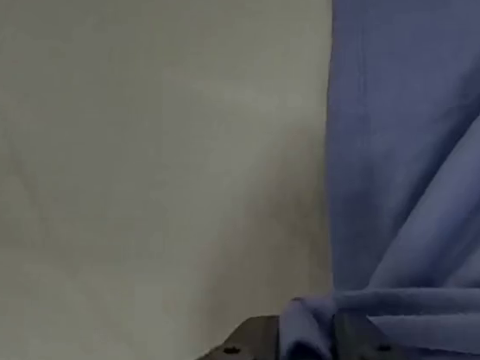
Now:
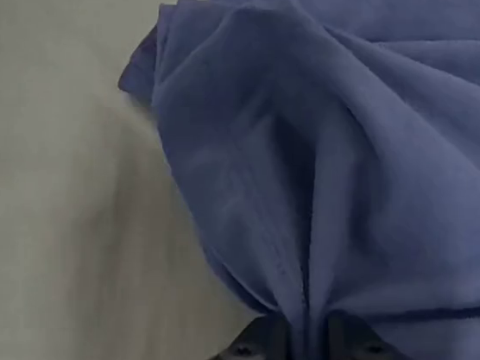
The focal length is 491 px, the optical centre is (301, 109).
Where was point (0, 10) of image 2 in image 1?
[53, 304]
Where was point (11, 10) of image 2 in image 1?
[64, 307]
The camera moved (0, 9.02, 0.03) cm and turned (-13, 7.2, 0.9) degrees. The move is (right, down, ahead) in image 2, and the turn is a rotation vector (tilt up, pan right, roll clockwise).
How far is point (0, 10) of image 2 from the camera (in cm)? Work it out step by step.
Same point in image 1: (53, 304)
Lens distortion: too large to triangulate
Estimated depth ≈ 19.1 cm
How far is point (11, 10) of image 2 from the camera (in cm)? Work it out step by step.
Same point in image 1: (64, 307)
Lens distortion: too large to triangulate
Estimated depth ≈ 19.1 cm
